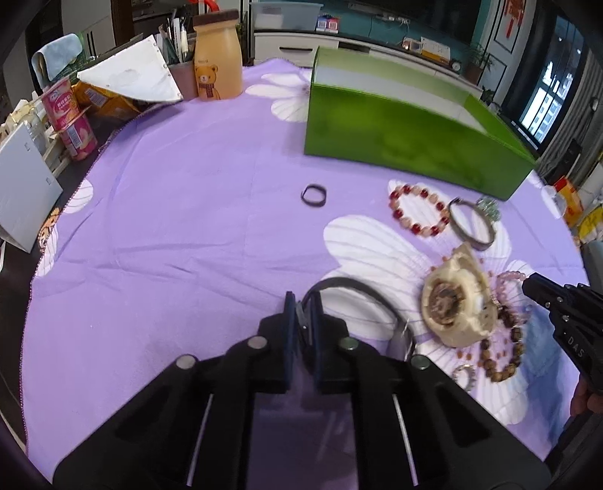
Input: Depth estimate for pixel x=150, y=354, please. Use metres.
Output: 0.106
Input: Depth estimate for pixel x=325, y=108, please. Use metres.
Output: 0.168
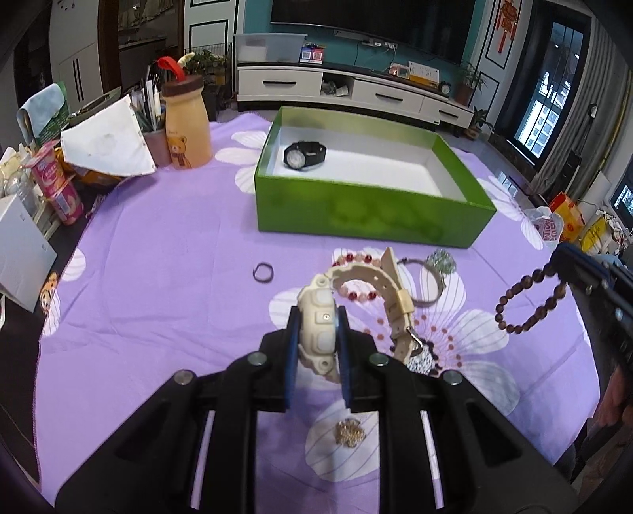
Input: Depth estimate for pixel x=178, y=135, please. Use metres.
Output: 0.280
Input: Depth estimate for pixel x=436, y=117, please. Use metres.
Output: 1.708
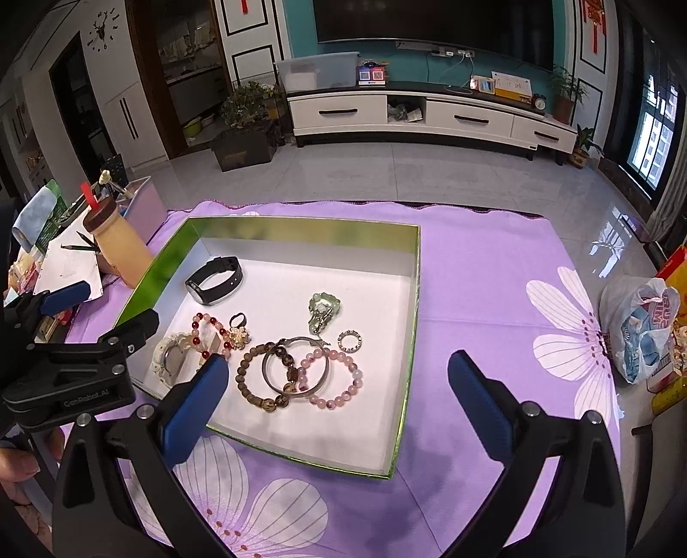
Input: Depth estimate for pixel x=419, y=179, please. Use metres.
Output: 1.253
Input: Depth estimate for pixel x=502, y=224, please. Use metres.
Output: 0.337
